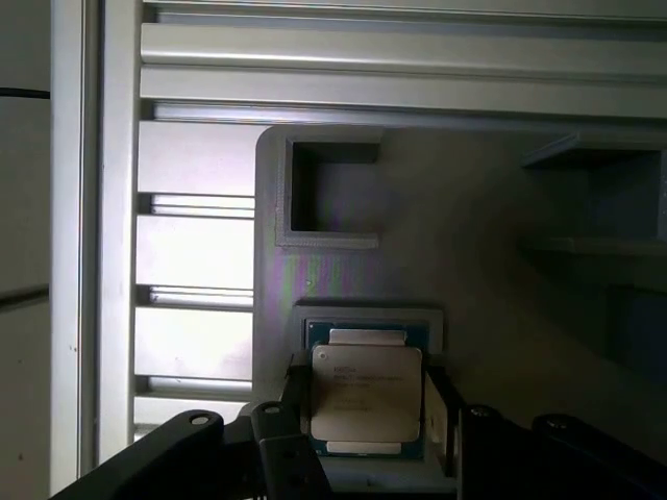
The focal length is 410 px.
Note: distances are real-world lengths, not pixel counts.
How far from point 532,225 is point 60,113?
201 millimetres

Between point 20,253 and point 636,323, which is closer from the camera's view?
point 636,323

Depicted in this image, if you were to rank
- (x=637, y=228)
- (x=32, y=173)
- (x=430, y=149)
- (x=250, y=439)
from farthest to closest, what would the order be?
1. (x=32, y=173)
2. (x=430, y=149)
3. (x=637, y=228)
4. (x=250, y=439)

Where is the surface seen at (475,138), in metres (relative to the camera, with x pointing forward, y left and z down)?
(0.165, -0.057, -0.047)

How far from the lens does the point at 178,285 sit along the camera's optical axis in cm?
17.6

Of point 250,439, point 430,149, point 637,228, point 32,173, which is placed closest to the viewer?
point 250,439

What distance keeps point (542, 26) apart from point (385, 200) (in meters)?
0.10

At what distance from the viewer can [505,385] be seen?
0.559 ft

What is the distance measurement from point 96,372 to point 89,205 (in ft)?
0.24

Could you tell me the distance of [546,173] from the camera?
16.5cm

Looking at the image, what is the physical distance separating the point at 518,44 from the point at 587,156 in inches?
2.42

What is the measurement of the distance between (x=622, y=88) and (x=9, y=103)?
4.230 ft

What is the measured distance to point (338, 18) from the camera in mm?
171

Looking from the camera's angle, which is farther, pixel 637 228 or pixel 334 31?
pixel 334 31

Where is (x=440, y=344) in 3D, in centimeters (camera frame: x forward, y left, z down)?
(15.8, -4.1, 3.4)

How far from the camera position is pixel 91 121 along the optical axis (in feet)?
0.57

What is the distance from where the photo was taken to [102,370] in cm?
17.9

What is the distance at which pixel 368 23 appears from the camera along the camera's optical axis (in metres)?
0.17

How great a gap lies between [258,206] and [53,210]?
0.09 metres

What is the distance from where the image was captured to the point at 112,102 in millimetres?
172

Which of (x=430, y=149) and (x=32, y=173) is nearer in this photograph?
(x=430, y=149)

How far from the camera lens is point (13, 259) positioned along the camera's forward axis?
1.02 m

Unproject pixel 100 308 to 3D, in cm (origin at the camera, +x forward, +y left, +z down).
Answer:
(17.8, 10.2, 2.3)
